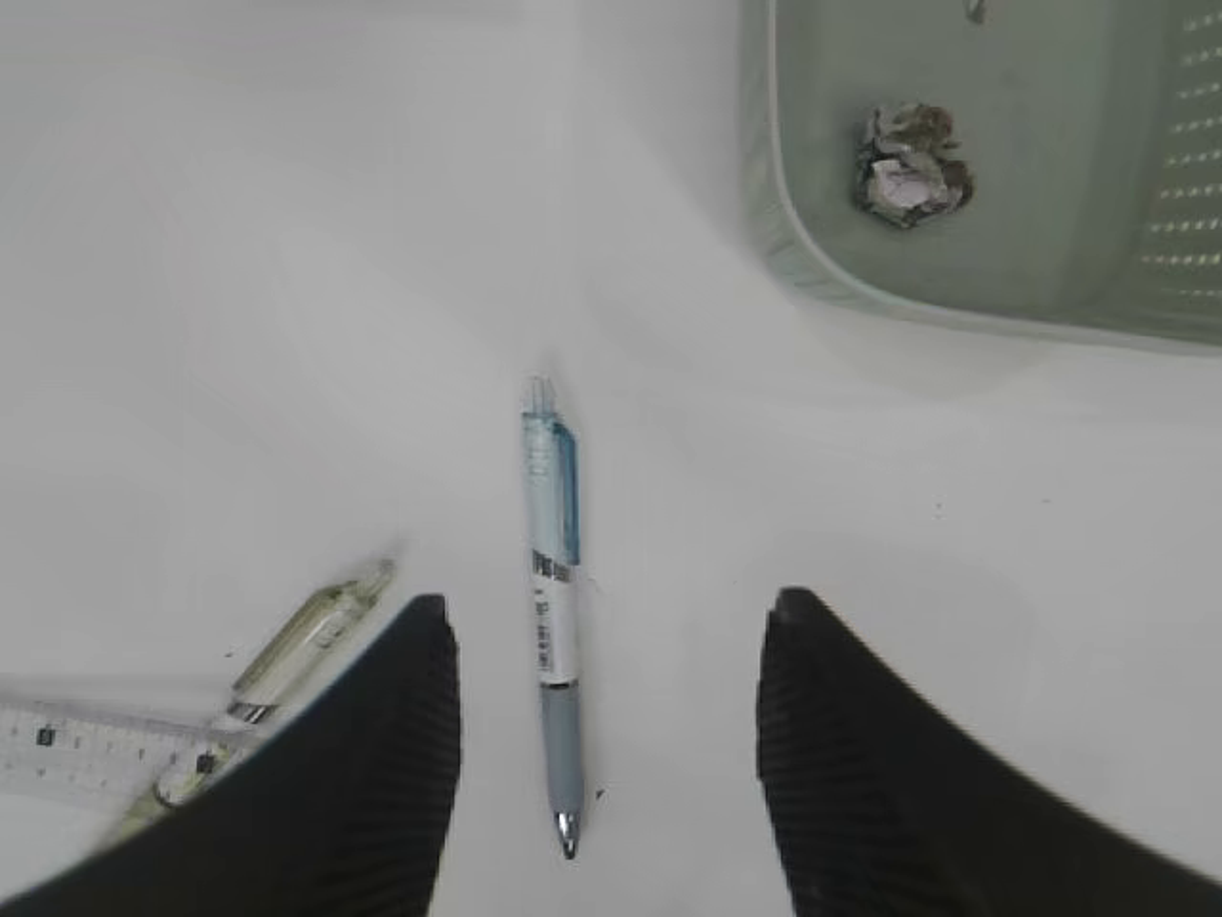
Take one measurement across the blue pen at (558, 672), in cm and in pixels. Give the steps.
Physical size ≈ 14.8 cm
Endpoints: (546, 380), (567, 857)
Apparent size = √((567 - 546)² + (857 - 380)²) = 477 px
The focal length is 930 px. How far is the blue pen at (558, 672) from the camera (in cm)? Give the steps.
Depth = focal length × physical size / apparent size = 930 × 14.8 / 477 = 28.9 cm
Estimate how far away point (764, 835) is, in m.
0.302
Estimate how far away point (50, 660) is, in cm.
29.1
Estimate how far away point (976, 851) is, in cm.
6.6
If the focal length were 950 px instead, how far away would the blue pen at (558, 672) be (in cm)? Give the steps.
Depth = focal length × physical size / apparent size = 950 × 14.8 / 477 = 29.5 cm
